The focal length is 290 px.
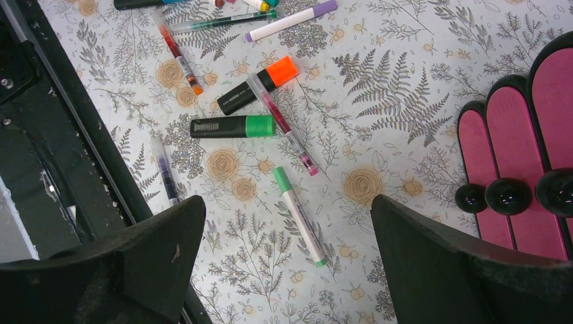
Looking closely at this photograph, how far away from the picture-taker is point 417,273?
0.096 m

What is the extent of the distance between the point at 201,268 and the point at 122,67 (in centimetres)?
29.4

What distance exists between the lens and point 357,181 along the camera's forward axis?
342mm

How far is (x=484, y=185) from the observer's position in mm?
290

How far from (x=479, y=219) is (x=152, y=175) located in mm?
383

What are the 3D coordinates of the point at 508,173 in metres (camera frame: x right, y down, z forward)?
(0.187, 0.007, 0.247)

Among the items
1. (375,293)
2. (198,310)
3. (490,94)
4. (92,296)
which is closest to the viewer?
(92,296)

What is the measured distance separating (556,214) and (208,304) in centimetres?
33.5

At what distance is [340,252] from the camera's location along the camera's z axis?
13.10 inches

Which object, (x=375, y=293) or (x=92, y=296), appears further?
(x=375, y=293)

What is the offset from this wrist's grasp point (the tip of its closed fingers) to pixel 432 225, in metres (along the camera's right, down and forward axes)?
(0.049, 0.002, -0.051)

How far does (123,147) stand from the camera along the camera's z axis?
38.2 centimetres

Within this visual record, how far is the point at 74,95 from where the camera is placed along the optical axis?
1.341ft

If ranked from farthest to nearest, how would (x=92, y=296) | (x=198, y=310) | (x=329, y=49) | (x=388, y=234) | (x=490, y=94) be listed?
(x=329, y=49), (x=198, y=310), (x=490, y=94), (x=388, y=234), (x=92, y=296)

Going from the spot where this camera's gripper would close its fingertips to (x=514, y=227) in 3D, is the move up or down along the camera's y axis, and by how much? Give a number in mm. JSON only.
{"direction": "down", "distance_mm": 35}

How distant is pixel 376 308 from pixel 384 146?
18.2 centimetres

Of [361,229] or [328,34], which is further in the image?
[328,34]

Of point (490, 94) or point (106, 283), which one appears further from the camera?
point (490, 94)

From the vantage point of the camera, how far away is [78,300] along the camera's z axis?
6.1 centimetres

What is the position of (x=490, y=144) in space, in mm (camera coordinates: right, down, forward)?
(188, -19, 270)

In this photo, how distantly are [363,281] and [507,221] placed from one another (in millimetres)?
153

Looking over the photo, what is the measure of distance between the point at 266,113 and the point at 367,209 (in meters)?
0.169

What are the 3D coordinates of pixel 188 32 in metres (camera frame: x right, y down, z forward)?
(-0.138, -0.182, 0.396)

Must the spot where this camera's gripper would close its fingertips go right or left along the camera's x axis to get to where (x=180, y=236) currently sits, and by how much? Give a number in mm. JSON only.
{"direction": "left", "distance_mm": 42}

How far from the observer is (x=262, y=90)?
347 millimetres

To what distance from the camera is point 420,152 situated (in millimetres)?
338

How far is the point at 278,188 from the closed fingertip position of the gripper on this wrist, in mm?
203
